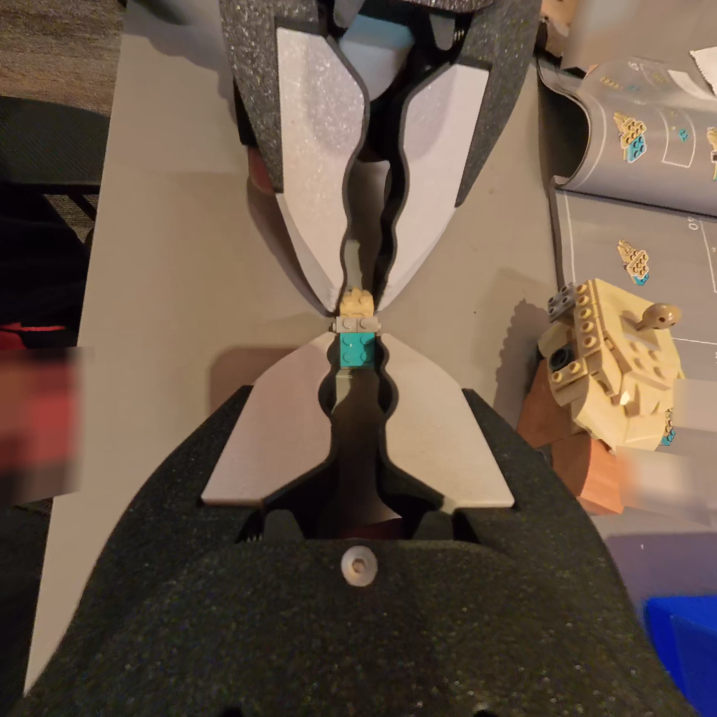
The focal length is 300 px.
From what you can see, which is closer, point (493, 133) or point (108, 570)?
point (108, 570)

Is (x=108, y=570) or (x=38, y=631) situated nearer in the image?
(x=108, y=570)

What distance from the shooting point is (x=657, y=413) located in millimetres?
110

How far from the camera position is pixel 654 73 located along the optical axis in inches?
9.37

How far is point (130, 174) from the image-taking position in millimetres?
163

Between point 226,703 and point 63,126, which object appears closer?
point 226,703

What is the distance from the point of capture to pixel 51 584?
4.57 inches

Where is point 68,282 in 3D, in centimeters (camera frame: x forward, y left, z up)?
(22.7, 21.9, 5.8)

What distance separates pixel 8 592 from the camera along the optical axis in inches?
6.00

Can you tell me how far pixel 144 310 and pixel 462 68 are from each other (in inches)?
6.39

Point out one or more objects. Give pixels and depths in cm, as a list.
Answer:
- teal plate (355, 355): 13.9 cm
- open instruction booklet (640, 155): 17.2 cm
- blue bin (683, 640): 11.2 cm

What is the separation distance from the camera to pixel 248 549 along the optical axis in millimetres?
51

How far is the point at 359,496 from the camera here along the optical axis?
139 millimetres

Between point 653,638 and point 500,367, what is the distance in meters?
0.138

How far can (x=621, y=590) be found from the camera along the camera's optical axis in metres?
0.051

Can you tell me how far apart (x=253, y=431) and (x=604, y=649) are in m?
0.075

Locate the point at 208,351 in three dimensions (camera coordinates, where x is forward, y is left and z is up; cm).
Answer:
(14.6, 7.3, 0.4)

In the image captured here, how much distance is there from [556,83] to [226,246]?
255 millimetres
